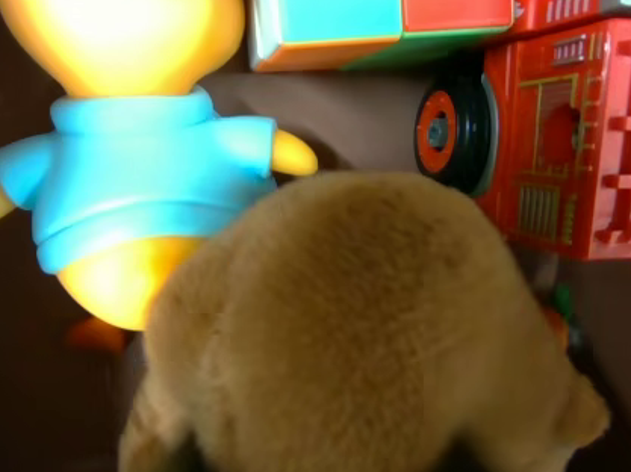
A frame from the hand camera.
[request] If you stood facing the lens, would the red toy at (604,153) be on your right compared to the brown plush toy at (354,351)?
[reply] no
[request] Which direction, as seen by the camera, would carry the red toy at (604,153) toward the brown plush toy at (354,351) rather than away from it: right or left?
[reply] left
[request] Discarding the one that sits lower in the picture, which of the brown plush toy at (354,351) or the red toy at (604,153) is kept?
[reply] the red toy
